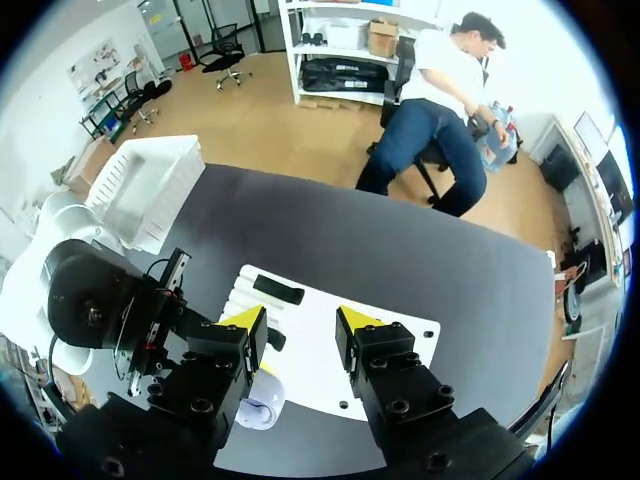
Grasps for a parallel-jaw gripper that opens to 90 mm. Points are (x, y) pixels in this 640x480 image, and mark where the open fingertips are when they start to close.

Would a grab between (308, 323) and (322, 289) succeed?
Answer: No

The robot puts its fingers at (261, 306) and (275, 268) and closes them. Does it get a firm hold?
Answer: Yes

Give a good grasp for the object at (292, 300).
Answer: [[275, 306], [286, 277]]

